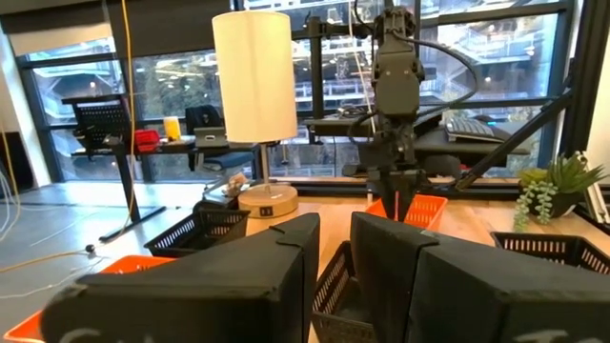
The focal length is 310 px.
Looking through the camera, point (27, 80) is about 3.50 meters away.
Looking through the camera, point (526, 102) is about 2.71 meters away.
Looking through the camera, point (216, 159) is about 2.88 meters away.
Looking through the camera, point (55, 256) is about 2.24 meters away.
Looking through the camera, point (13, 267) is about 2.12 meters away.
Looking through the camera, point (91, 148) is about 2.36 meters away.
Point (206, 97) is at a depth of 3.14 meters.
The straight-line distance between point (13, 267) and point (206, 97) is 2.02 meters.
